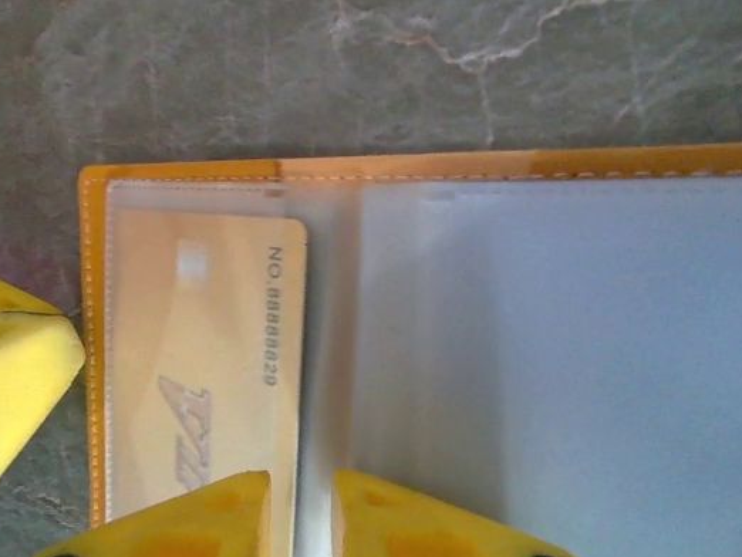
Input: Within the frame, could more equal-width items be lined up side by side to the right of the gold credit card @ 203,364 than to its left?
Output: yes
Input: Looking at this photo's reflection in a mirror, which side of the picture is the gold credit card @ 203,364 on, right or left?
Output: right
